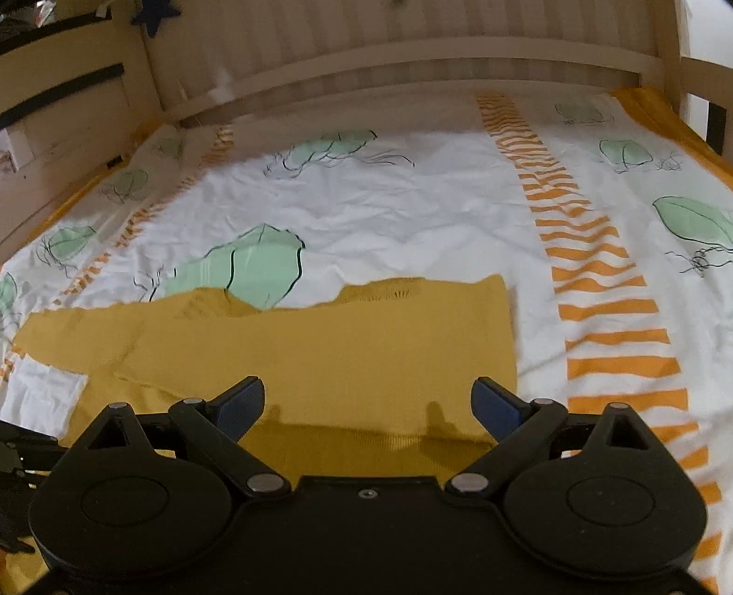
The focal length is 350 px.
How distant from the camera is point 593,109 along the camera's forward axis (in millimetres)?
647

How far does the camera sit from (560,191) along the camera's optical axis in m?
0.401

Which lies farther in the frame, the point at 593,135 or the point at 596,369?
the point at 593,135

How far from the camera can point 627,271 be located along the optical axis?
0.261 m

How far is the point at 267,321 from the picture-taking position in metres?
0.307

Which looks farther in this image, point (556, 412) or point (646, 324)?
point (646, 324)

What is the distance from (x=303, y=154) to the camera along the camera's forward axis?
0.759m

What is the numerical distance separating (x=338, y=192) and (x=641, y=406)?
18.79 inches

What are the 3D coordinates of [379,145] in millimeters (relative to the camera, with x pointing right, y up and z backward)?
(26, 318, -681)

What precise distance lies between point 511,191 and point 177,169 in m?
0.944

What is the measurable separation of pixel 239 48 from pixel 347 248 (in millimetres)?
1103

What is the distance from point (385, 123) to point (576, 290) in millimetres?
721

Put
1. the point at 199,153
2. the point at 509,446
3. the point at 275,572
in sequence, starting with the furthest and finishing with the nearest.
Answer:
the point at 199,153 > the point at 509,446 > the point at 275,572

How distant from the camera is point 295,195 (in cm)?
56.8

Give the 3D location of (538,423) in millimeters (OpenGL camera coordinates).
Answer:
(44, -32, -77)

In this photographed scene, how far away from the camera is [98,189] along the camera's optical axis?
2.506 feet

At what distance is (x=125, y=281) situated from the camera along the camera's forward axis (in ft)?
1.585

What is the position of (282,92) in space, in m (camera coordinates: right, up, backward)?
(-0.293, 0.710, -1.031)

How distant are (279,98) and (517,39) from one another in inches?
31.69

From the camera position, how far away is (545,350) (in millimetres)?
229

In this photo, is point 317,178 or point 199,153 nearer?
point 317,178

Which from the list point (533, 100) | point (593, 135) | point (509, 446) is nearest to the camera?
point (509, 446)

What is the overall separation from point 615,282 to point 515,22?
3.068 feet
